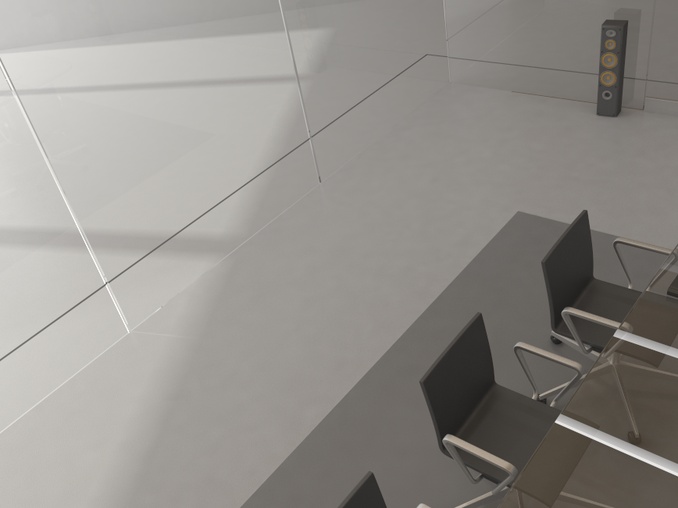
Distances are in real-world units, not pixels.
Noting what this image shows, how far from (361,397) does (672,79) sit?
3.41m

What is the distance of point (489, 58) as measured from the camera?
5.97m

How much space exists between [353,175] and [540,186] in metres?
1.39

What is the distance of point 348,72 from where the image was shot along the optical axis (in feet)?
17.2

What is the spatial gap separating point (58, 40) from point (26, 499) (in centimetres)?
230

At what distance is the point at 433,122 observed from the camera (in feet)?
19.1

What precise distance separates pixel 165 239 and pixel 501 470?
2.58 m

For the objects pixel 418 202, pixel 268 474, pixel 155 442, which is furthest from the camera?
pixel 418 202

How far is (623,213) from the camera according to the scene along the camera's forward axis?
173 inches

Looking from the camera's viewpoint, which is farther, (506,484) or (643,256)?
(643,256)

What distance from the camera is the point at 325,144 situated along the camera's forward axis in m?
5.26

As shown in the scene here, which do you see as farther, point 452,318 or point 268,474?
point 452,318

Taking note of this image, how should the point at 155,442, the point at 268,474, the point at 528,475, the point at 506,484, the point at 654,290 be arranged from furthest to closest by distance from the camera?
the point at 155,442
the point at 268,474
the point at 654,290
the point at 506,484
the point at 528,475

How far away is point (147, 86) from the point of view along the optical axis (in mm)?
3913

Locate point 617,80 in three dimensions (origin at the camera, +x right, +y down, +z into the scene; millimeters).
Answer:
(2047, -1276, 5190)

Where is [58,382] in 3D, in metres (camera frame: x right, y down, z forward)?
(-1.64, 0.75, 3.99)

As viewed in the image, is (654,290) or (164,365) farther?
(164,365)

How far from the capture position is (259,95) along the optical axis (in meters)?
4.60

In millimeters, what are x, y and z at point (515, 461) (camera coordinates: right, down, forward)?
(663, 780, 2614)

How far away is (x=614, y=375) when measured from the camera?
249 centimetres

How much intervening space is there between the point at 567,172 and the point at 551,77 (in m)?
1.21

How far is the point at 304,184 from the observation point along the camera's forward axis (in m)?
5.20

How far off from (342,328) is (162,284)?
1.24 metres
